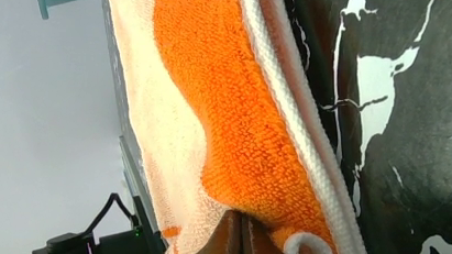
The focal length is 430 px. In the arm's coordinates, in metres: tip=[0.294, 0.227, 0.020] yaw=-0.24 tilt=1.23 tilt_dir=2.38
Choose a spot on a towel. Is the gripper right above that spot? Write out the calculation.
Towel: pixel (226, 121)
Where the gripper would land: (275, 213)
Offset right in the picture ≈ 0.004 m
Offset up in the picture ≈ 0.037 m
Picture right, in the arm's axes = (cos(yaw), sin(yaw)) = (cos(-0.24), sin(-0.24)) = (0.971, -0.238)
Picture up, in the arm's axes = (-sin(yaw), cos(yaw)) = (0.238, 0.971)
Move = offset right × picture right + offset up × picture up = 0.004 × (0.971, -0.238) + 0.037 × (0.238, 0.971) = (0.013, 0.035) m
New position = tip + move = (0.294, 0.227) + (0.013, 0.035) = (0.307, 0.262) m
Length of the move = √(0.013² + 0.035²) = 0.037 m
Lined up (within 0.02 m)? 0.037 ≥ 0.02, so no
